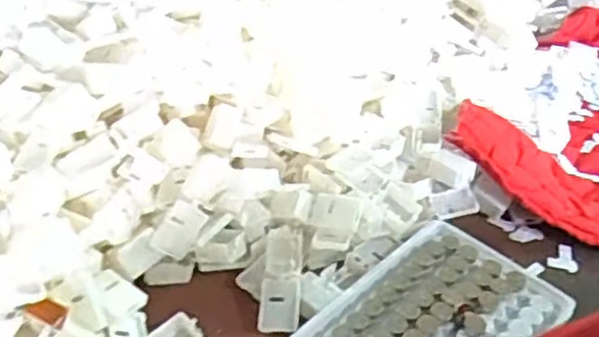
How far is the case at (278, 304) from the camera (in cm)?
35.6
